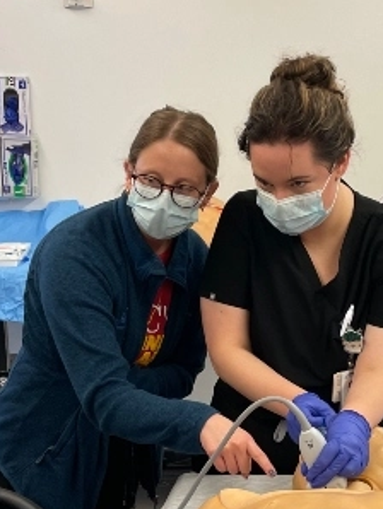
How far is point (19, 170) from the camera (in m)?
3.021
